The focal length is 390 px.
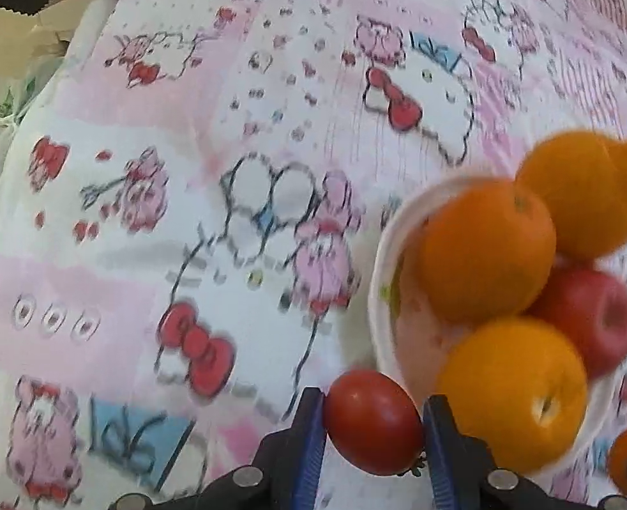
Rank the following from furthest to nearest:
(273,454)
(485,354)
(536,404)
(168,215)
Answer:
1. (168,215)
2. (485,354)
3. (536,404)
4. (273,454)

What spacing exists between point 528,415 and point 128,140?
0.822 ft

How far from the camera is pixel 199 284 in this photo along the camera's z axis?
0.193 m

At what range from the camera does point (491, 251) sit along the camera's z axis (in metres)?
0.166

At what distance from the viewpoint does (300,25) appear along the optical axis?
0.264 m

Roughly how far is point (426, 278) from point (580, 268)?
0.319 ft

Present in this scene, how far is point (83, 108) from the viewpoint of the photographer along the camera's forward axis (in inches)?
8.25

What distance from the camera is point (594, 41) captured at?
374 mm

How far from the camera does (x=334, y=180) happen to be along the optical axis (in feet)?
0.751

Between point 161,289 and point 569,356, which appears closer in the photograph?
point 569,356

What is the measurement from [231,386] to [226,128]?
14.5cm

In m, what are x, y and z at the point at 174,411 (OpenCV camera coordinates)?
(-0.067, 0.069, 0.164)

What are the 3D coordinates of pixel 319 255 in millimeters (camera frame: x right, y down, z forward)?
(3, 0, 213)

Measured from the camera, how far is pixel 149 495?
150 mm

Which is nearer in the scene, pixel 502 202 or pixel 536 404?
pixel 536 404

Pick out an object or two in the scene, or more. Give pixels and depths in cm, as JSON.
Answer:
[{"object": "shiny red tomato", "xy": [373, 432], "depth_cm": 10.5}]

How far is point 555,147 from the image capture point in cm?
18.8

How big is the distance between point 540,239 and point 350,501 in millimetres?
163
